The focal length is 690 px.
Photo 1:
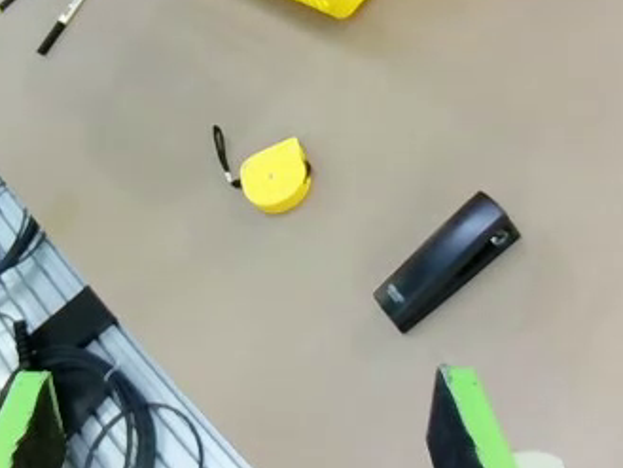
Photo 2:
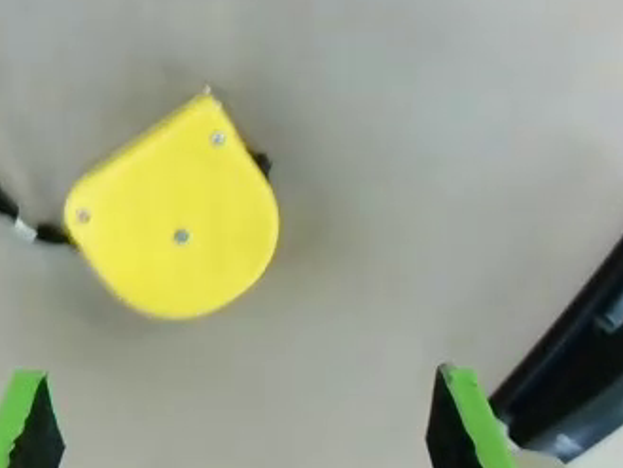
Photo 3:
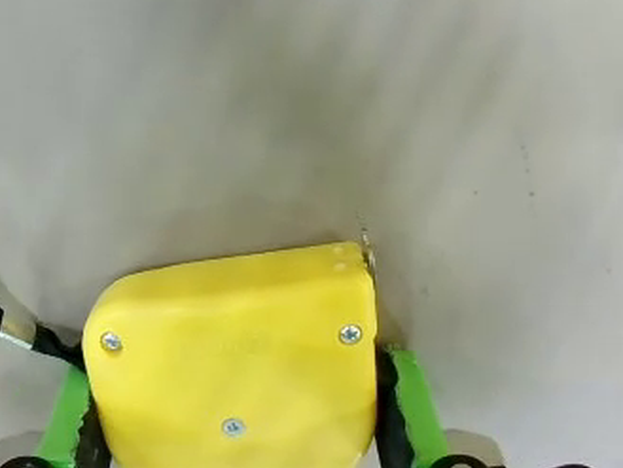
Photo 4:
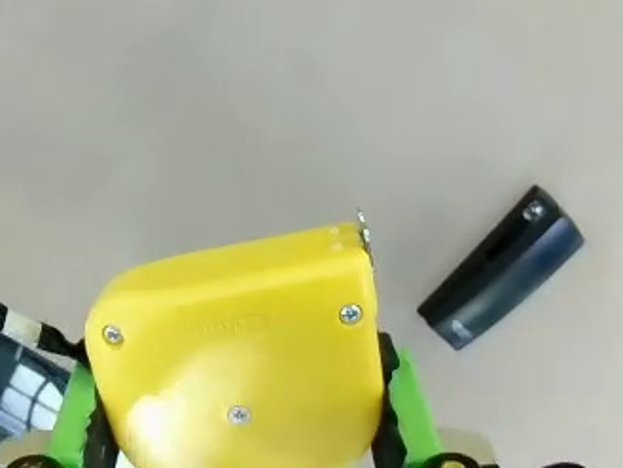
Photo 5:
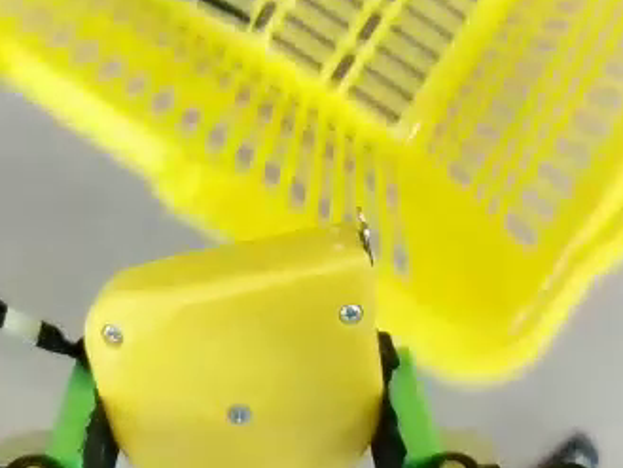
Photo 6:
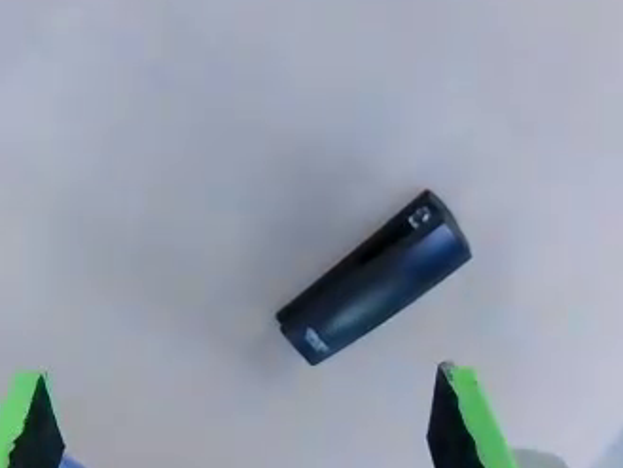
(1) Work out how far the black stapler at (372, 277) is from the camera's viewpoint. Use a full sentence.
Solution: The camera sees the black stapler at (372, 277) at a depth of 0.366 m.
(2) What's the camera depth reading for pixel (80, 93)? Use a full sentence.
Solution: By my estimate, pixel (80, 93) is 0.372 m from the camera.
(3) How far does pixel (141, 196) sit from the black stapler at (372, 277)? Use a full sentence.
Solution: The straight-line distance between the black stapler at (372, 277) and pixel (141, 196) is 0.140 m.
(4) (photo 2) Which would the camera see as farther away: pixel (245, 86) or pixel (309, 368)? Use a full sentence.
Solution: Seen from the camera, of pixel (245, 86) and pixel (309, 368) the further one is pixel (309, 368).
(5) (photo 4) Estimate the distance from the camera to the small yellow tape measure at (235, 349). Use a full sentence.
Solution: The small yellow tape measure at (235, 349) is at a depth of 0.121 m.
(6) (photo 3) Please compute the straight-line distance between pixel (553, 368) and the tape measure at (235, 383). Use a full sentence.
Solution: A string stretched from pixel (553, 368) to the tape measure at (235, 383) would measure 0.084 m.
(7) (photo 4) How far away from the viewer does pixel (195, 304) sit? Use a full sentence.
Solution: Pixel (195, 304) sits 0.118 m from the camera.
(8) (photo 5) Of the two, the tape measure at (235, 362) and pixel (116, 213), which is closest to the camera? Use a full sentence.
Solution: Depth-wise, of the tape measure at (235, 362) and pixel (116, 213), the nearer is the tape measure at (235, 362).
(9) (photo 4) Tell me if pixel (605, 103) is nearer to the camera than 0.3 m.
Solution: nope
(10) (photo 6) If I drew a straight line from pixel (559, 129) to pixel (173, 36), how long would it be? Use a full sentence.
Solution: A straight line from pixel (559, 129) to pixel (173, 36) would be 0.241 m long.
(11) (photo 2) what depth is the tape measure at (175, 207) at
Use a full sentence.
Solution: The tape measure at (175, 207) is at a depth of 0.196 m.
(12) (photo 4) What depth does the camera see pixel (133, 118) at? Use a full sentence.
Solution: The distance between the lens and pixel (133, 118) is 0.420 m.
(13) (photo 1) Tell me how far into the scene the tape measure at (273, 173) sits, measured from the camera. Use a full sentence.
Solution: Looking through the camera, the tape measure at (273, 173) is about 0.594 m away.
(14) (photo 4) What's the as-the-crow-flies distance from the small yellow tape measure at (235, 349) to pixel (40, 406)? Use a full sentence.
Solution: Between the small yellow tape measure at (235, 349) and pixel (40, 406), the distance is 0.575 m.
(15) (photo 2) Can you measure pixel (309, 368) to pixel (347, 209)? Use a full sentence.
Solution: Pixel (309, 368) and pixel (347, 209) sit about 0.062 m from each other.
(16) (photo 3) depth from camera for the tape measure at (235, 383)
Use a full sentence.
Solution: The depth at the tape measure at (235, 383) is 0.123 m.
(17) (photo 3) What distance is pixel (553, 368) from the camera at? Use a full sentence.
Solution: Measured from the camera, pixel (553, 368) is 0.162 m away.
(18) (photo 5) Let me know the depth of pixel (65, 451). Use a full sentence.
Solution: The range from the camera to pixel (65, 451) is 0.106 m.
